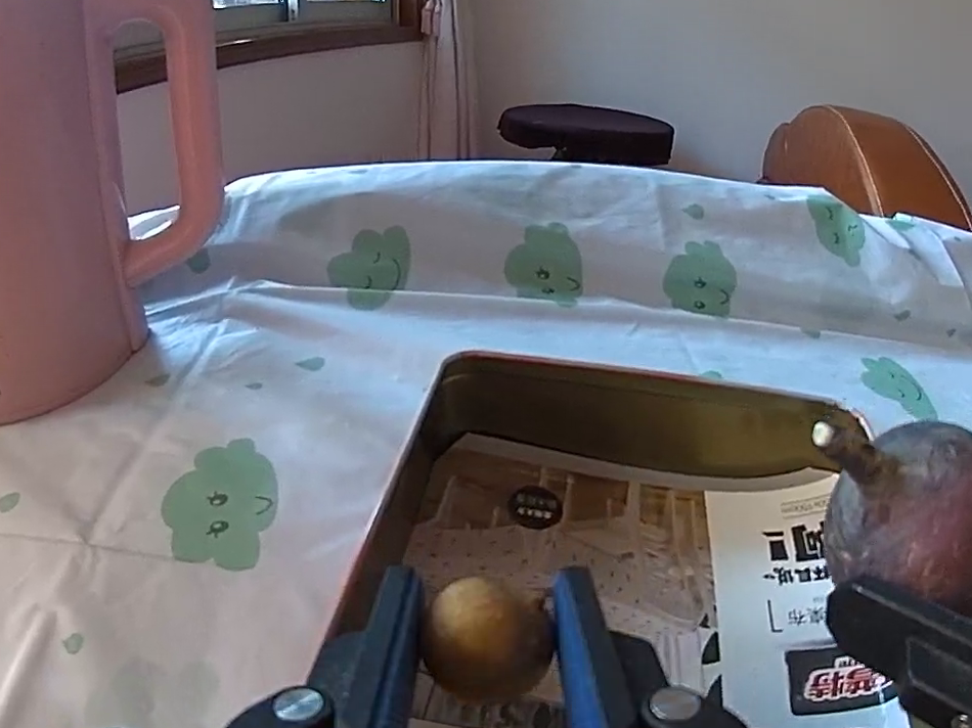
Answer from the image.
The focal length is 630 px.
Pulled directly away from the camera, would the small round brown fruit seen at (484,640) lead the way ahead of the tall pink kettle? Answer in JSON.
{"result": "no"}
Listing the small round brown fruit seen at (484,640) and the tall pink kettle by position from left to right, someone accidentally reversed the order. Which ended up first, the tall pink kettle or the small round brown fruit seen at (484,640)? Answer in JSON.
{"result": "the small round brown fruit"}
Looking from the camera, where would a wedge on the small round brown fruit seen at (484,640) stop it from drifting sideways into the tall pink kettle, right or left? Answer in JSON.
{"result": "left"}
